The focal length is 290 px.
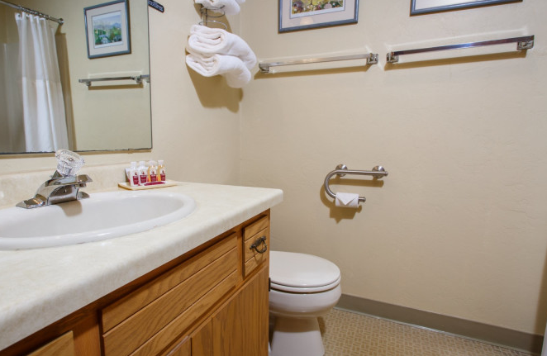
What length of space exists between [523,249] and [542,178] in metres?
0.34

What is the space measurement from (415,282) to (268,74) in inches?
55.5

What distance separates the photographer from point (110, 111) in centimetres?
97

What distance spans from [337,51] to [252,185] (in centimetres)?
90

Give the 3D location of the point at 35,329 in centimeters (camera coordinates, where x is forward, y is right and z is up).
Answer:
(31, -27, -17)

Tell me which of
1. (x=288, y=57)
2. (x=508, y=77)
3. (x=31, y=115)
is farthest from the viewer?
(x=288, y=57)

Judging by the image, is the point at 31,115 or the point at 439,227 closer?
the point at 31,115

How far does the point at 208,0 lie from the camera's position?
4.14 ft

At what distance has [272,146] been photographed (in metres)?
1.74

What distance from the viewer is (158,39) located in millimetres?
1118

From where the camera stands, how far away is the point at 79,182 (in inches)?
27.0

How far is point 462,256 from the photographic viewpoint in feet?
4.84

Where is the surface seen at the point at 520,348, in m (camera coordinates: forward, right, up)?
(1.45, 1.19, -0.82)

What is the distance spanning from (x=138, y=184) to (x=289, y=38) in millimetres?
1193

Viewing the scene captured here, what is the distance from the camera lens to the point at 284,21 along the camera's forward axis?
1.61m

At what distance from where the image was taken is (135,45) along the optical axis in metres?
1.03

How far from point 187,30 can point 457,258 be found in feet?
5.57

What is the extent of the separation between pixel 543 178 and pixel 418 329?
37.2 inches

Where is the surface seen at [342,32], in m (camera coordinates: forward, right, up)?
(1.53, 0.36, 0.77)

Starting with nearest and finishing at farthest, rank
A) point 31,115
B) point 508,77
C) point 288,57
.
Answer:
point 31,115, point 508,77, point 288,57

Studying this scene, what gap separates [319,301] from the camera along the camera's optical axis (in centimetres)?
120

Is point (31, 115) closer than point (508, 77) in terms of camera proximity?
Yes

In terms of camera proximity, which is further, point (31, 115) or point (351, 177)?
point (351, 177)
